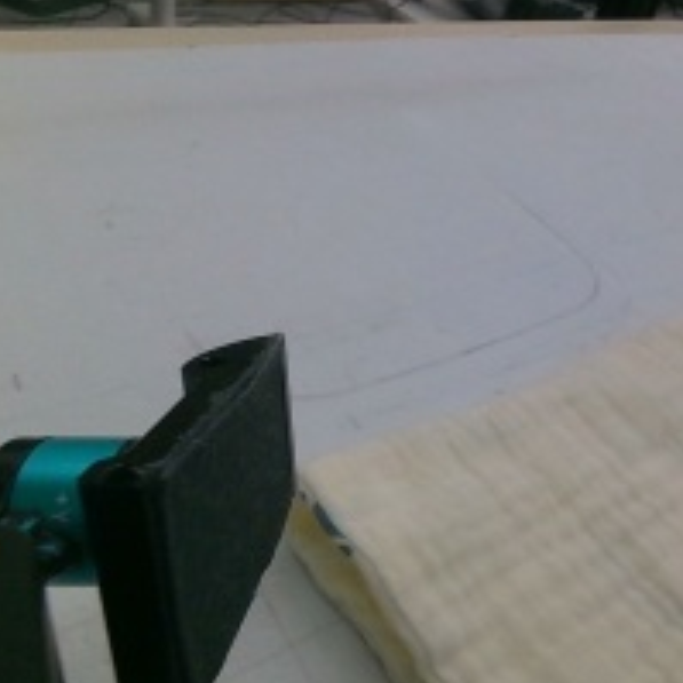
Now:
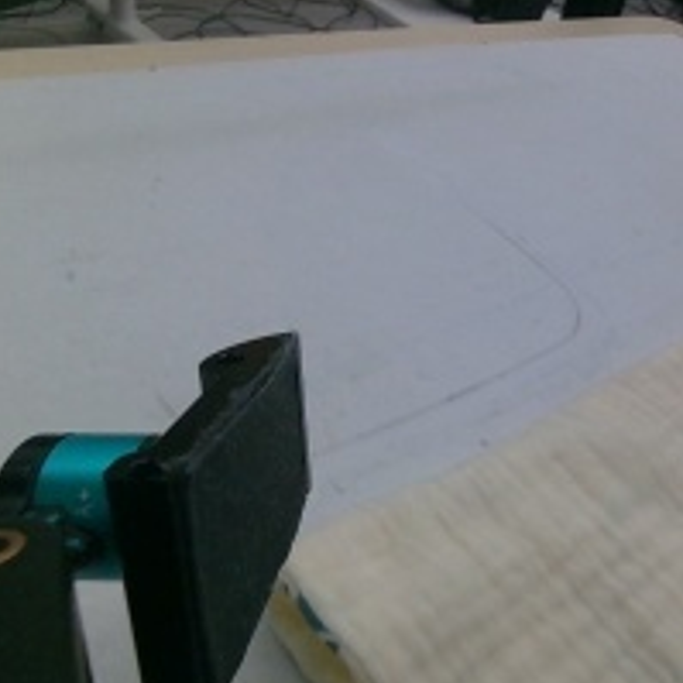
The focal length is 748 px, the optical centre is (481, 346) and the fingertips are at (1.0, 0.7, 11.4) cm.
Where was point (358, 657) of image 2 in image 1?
[371, 560]
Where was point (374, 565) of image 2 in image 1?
[388, 484]
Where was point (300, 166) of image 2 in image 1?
[329, 139]
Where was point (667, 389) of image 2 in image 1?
[681, 348]
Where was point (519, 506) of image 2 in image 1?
[532, 443]
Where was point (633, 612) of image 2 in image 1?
[639, 547]
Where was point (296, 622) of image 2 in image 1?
[312, 534]
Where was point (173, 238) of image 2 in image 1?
[205, 197]
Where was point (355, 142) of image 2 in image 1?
[383, 120]
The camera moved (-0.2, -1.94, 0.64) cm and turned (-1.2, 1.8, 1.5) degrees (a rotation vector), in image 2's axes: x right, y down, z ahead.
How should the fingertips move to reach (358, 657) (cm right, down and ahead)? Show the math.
Match in image 1: (371, 560)
Lens distortion: small
With the camera's turn undone = (371, 560) rotated by (1.2, -1.8, -1.5) degrees = (353, 547)
Parallax in y = 547 − 657 = -110 px
Pixels from centre = 547 − 346 = 201 px
Depth = (focal length × move down − pixels from centre × move ahead) ÷ parallax = (748 × (-1.94) − 201 × 0.64) ÷ (-110) = (-1451.12 − 128.64) ÷ (-110) = -1579.76 ÷ (-110) = 14.4 cm
Right of the camera = (x − centre x) × depth ÷ focal length = (358 − 481) × 14.4 ÷ 748 = -2.4 cm
Down from the camera = (y − centre y) × depth ÷ focal length = (657 − 346) × 14.4 ÷ 748 = 6.0 cm
From the fingertips = (right, down, depth) − fingertips = (-2.4, 6.0, 14.4) − (1.0, 0.7, 11.4) = (-3.4, 5.3, 3.0) cm
Between the fingers? no
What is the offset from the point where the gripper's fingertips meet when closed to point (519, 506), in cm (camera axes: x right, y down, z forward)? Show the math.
Match in image 1: (532, 443)
Lens distortion: small
With the camera's turn undone = (532, 443) rotated by (1.2, -1.8, -1.5) degrees = (511, 426)
Parallax in y = 426 − 506 = -80 px
Pixels from centre = 426 − 346 = 80 px
Depth = (focal length × move down − pixels from centre × move ahead) ÷ parallax = (748 × (-1.94) − 80 × 0.64) ÷ (-80) = (-1451.12 − 51.2) ÷ (-80) = -1502.32 ÷ (-80) = 18.8 cm
Right of the camera = (x − centre x) × depth ÷ focal length = (519 − 481) × 18.8 ÷ 748 = 1.0 cm
Down from the camera = (y − centre y) × depth ÷ focal length = (506 − 346) × 18.8 ÷ 748 = 4.0 cm
From the fingertips = (right, down, depth) − fingertips = (1.0, 4.0, 18.8) − (1.0, 0.7, 11.4) = (0.0, 3.3, 7.4) cm
Between the fingers? no
